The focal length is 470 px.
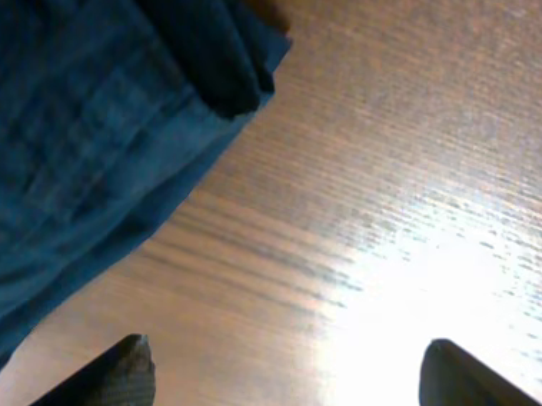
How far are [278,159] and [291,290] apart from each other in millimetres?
56

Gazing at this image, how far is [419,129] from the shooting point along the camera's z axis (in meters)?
0.147

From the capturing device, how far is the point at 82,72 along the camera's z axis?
0.490ft

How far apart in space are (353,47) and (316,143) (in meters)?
0.033

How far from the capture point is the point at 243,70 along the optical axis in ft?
0.461

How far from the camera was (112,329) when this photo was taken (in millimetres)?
206

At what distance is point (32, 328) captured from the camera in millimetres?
203

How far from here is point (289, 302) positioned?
18.7cm

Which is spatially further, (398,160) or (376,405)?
(376,405)

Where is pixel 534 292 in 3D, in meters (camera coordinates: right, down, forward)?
(0.099, 0.033, 0.170)

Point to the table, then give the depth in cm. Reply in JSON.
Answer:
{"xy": [519, 149], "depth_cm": 14.6}

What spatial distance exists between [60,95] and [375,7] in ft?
0.341

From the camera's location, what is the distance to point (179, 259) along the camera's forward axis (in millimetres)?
183

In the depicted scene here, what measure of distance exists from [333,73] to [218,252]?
80 mm

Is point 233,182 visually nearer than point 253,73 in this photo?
No

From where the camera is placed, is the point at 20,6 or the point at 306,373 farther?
the point at 306,373

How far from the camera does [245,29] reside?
137mm

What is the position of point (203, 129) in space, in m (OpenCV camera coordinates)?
(-0.022, -0.024, 0.150)
